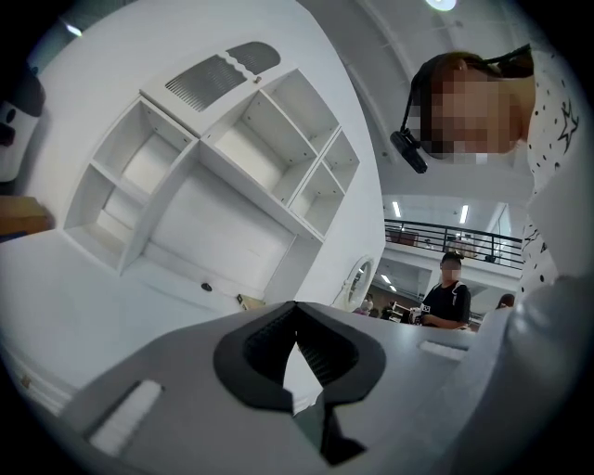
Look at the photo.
Input: What depth would a depth sensor at the camera report for the spot at pixel (x=354, y=120)?
Output: 44.8 in
Input: From where this photo was taken, how far away is the spot at pixel (x=339, y=251)?
Output: 48.9 in
Input: Hey, which is nearer the camera, the spot at pixel (x=358, y=126) or the spot at pixel (x=332, y=224)?
Output: the spot at pixel (x=332, y=224)
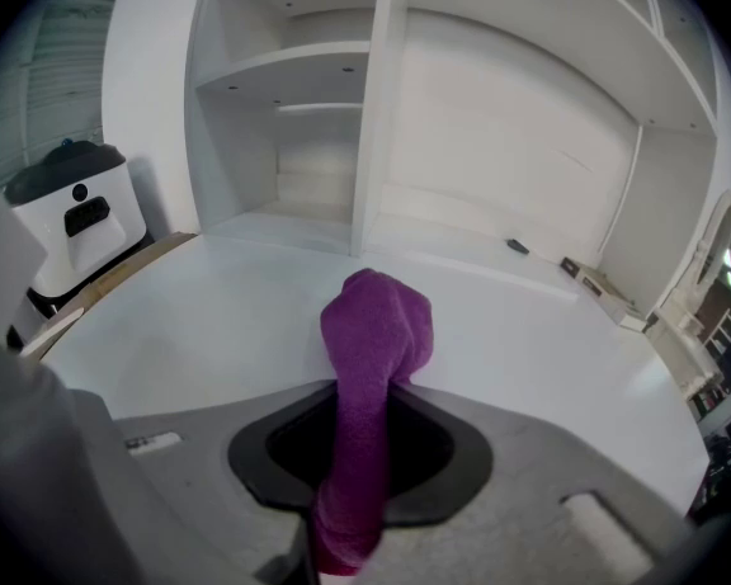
Input: What depth would a depth sensor at the camera report for the spot at pixel (x=512, y=373)?
Output: 5.4 in
Input: From where this photo was taken, how far away is the cloth at (x=376, y=339)?
Output: 4.1 in
Input: Hey, which is nearer the camera, the spot at pixel (x=338, y=169) or the spot at pixel (x=311, y=226)?
Output: the spot at pixel (x=311, y=226)
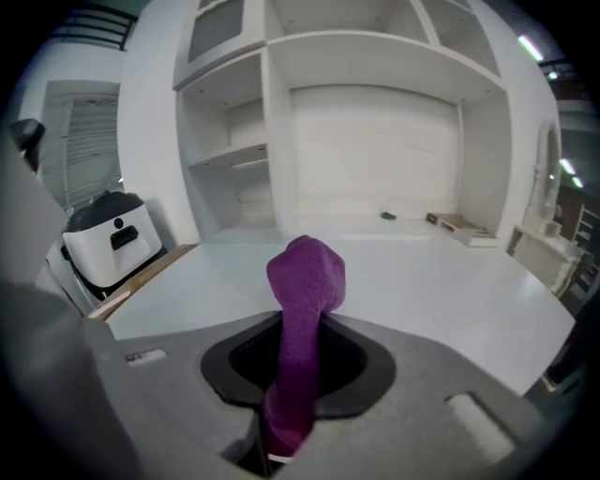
Input: What depth would a depth sensor at the camera report for the spot at pixel (x=208, y=262)?
Output: 11.9 in
Input: From where this photo was taken, how far away is the cloth at (x=307, y=273)?
Output: 4.0 in
Input: Hey, which is nearer the camera, the spot at pixel (x=296, y=356) or the spot at pixel (x=270, y=309)?
Output: the spot at pixel (x=296, y=356)
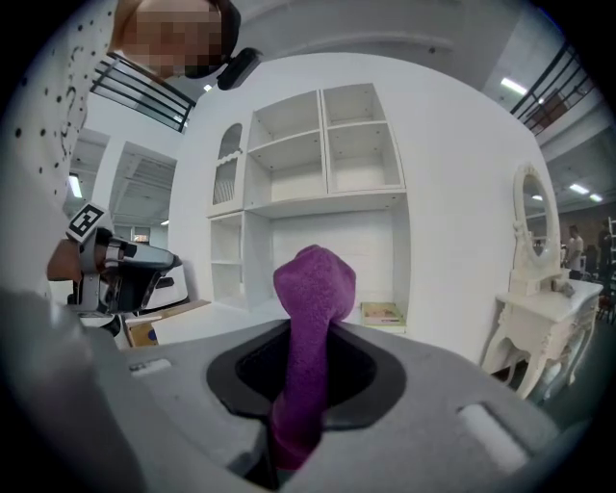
Input: What depth would a depth sensor at the camera report for the cloth at (x=312, y=308)?
Output: 3.7 in
Input: From where this photo was taken, how far away is the spot at pixel (x=404, y=257)?
Output: 19.9 in
Input: Hey, which is nearer the camera, the spot at pixel (x=239, y=201) or the spot at pixel (x=394, y=136)?
Output: the spot at pixel (x=394, y=136)
